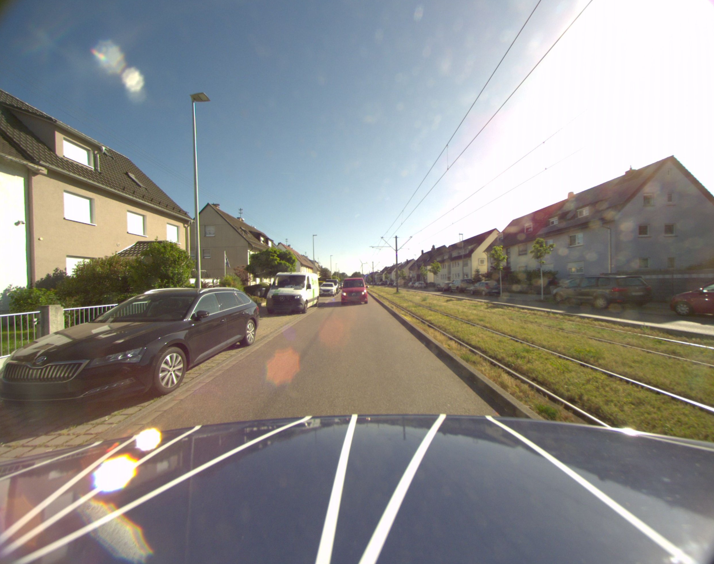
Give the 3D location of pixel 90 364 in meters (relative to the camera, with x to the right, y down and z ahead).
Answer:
(-3.14, 0.97, 3.03)

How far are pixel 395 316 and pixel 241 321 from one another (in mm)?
7085

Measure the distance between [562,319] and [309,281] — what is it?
12.0 metres

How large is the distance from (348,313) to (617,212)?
26282 mm

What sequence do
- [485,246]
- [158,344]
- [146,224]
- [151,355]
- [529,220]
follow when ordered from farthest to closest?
[485,246] > [529,220] > [146,224] > [158,344] > [151,355]

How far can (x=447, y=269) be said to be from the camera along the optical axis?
6463 cm

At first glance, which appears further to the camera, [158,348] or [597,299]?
[597,299]

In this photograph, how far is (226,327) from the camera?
212 inches

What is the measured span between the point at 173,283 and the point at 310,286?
6.44 m

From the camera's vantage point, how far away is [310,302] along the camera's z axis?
14.6 metres

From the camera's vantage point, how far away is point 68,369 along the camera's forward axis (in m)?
2.90

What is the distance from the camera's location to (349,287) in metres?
20.4

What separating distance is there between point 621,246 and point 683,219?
19.0 ft

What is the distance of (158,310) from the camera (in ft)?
15.0

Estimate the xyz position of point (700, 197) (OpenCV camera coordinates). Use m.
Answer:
(29.96, -7.33, 23.05)

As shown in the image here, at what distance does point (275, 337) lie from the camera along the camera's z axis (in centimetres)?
829

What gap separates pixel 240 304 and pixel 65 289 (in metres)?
8.85

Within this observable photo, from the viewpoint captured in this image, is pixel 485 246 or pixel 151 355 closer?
pixel 151 355

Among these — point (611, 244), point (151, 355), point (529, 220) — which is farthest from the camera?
point (529, 220)

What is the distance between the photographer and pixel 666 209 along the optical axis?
23.0m

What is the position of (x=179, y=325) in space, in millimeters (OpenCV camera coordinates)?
(-2946, 727, 4301)

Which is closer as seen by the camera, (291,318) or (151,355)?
(151,355)

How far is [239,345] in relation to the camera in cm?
592
